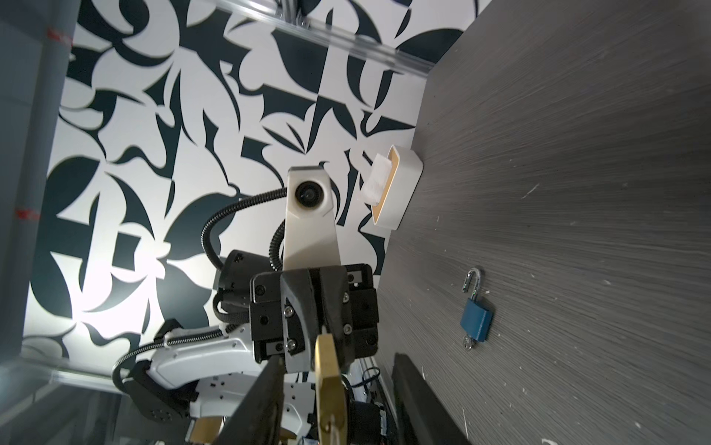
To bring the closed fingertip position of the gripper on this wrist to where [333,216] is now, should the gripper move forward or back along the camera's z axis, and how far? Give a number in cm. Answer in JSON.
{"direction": "forward", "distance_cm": 10.0}

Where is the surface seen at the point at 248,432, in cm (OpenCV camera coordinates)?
(-2.3, 4.8, 6.2)

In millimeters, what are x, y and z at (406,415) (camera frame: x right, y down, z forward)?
(20, 54, 76)

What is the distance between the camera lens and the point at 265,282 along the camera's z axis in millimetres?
185

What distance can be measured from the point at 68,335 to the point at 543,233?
108.5 centimetres

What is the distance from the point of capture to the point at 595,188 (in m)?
0.207

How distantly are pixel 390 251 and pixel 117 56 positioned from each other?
869 mm

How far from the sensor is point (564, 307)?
0.210 meters

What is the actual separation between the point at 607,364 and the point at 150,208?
0.887m

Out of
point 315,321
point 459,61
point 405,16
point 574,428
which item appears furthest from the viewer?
point 405,16

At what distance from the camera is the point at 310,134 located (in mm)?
728

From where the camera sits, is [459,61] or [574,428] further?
[459,61]

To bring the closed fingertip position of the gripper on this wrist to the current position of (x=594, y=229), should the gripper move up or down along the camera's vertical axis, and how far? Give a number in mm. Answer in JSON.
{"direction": "up", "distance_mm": 48}

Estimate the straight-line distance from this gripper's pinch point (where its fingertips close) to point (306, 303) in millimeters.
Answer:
61

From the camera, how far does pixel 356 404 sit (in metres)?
0.067

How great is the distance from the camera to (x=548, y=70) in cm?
28.4

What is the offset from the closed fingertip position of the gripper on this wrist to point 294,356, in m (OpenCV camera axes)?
(-0.028, 0.030, 0.069)

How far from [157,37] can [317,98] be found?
443 mm

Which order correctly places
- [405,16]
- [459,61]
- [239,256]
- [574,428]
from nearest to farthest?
[574,428]
[239,256]
[459,61]
[405,16]

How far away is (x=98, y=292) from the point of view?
2.258 ft

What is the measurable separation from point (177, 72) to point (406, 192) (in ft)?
2.232

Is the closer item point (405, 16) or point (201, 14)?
point (405, 16)

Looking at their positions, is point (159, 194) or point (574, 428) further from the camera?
point (159, 194)

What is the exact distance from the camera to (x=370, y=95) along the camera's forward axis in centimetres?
73.9

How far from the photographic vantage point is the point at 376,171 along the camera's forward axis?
0.645 meters

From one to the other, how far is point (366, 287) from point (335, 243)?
0.142ft

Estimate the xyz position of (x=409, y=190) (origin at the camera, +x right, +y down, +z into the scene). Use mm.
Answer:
(165, -77, 593)
